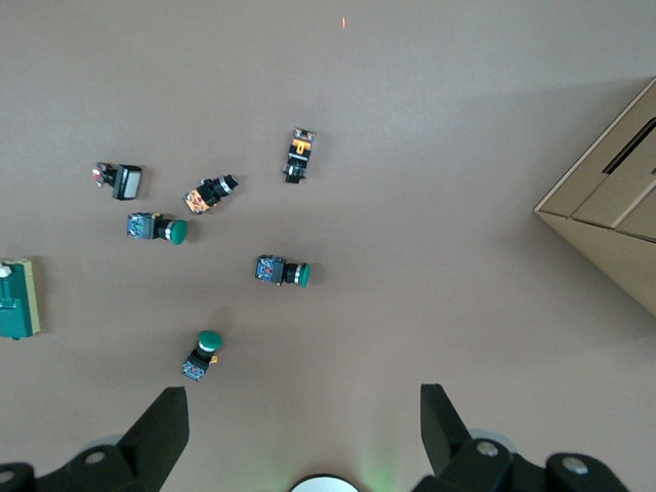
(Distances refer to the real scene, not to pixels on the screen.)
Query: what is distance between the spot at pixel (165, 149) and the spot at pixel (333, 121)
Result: Looks like 25.0 cm.
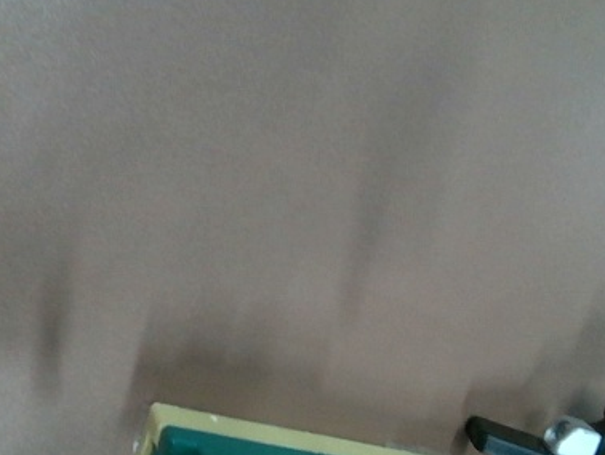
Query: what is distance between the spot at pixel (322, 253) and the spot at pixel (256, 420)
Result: Looks like 6.0 cm.
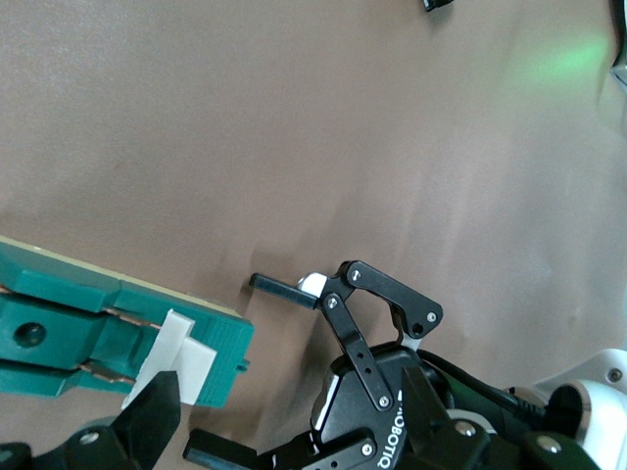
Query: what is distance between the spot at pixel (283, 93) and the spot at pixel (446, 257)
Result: Looks like 18.3 cm.
